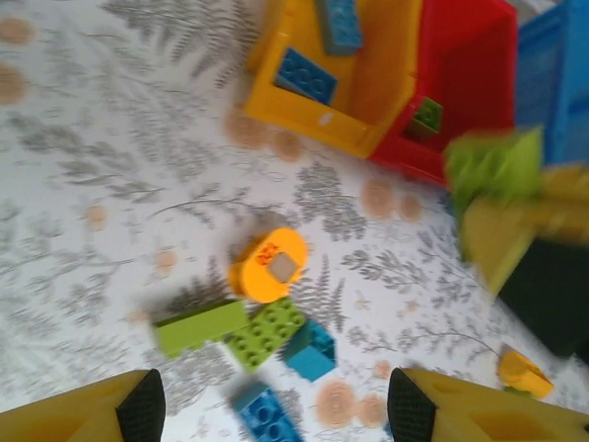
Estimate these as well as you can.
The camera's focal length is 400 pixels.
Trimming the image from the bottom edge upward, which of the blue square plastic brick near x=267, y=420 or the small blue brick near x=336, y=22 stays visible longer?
the small blue brick
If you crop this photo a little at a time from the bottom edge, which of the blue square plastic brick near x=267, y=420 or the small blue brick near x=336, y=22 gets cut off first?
the blue square plastic brick
